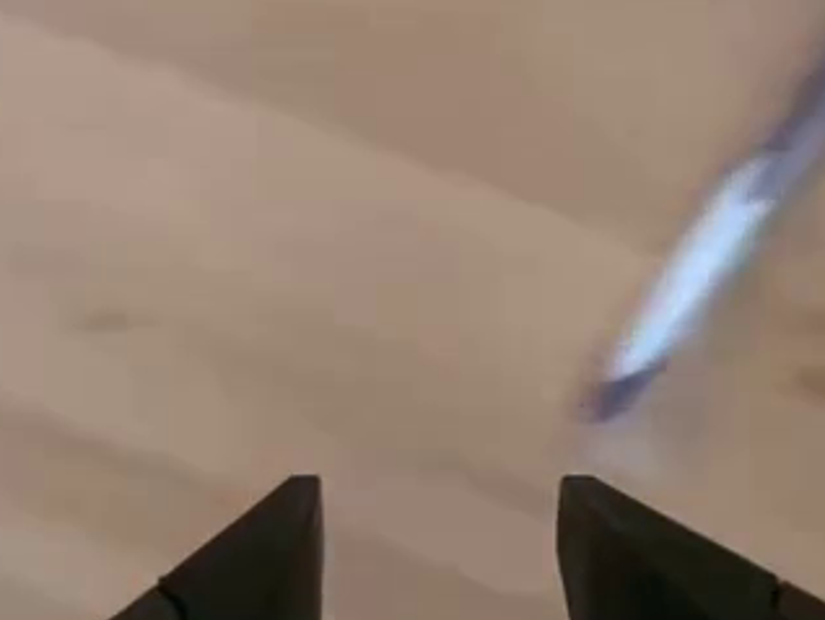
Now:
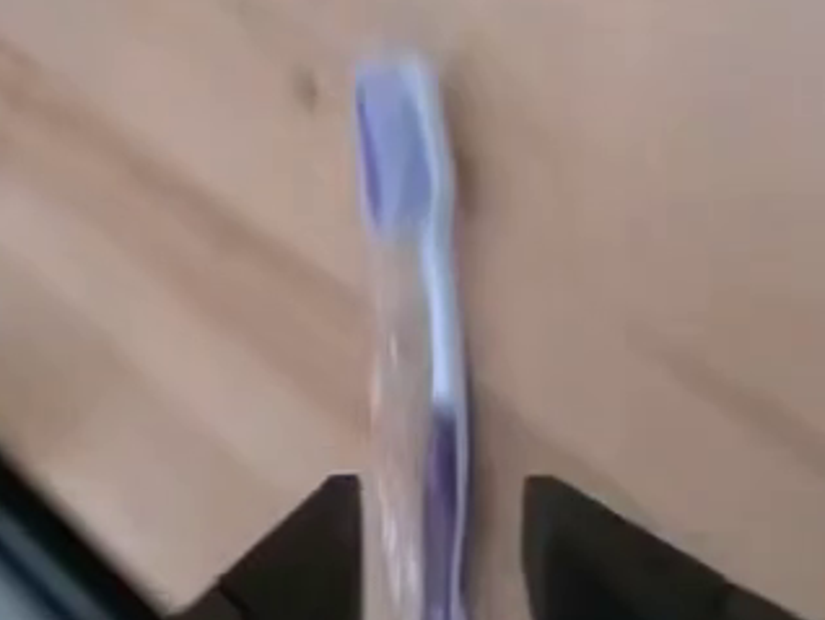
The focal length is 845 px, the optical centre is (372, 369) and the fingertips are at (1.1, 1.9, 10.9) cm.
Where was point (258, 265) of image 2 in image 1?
[93, 462]
